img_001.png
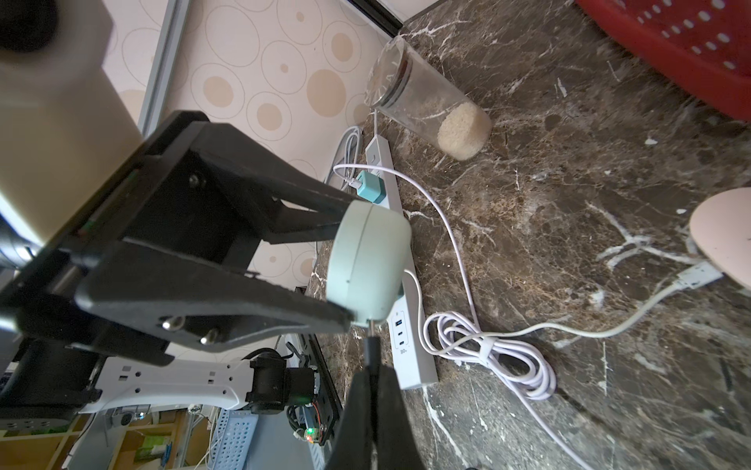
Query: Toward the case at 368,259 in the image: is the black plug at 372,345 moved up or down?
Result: Up
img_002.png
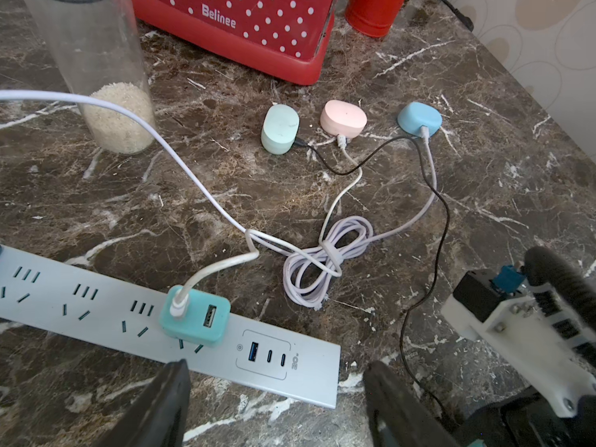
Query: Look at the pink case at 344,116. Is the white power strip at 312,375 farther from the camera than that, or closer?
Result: Closer
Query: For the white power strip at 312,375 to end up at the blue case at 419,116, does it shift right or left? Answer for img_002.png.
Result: Right
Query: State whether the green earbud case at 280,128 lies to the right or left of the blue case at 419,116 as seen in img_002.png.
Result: Left
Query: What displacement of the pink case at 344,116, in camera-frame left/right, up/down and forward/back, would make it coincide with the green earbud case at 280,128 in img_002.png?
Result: 3.3 inches to the left, then 1.0 inches down, then 1.4 inches back
